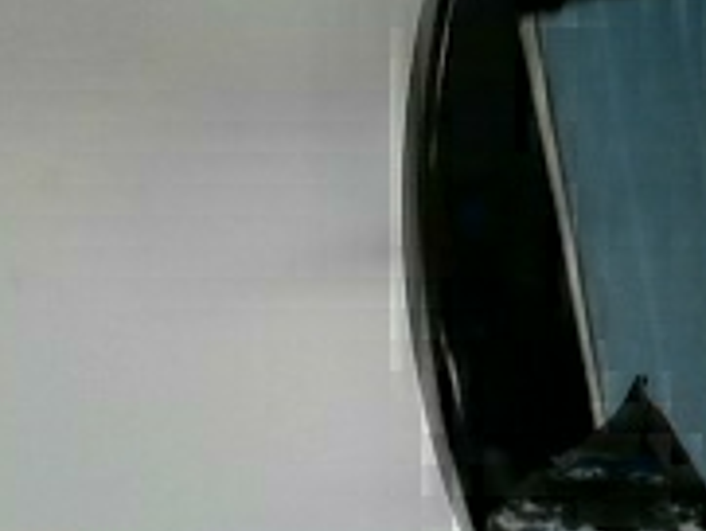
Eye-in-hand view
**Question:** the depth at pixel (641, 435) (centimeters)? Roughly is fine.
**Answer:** Looks like 15 cm.

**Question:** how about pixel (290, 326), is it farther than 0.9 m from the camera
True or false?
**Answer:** false

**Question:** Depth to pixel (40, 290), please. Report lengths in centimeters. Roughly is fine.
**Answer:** 39 cm, roughly.

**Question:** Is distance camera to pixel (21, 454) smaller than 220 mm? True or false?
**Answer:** false

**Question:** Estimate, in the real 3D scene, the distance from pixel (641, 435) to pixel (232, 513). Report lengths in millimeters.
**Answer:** Roughly 264 mm in a straight line.

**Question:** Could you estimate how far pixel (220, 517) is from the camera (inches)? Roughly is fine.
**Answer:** I'd estimate 16 in.

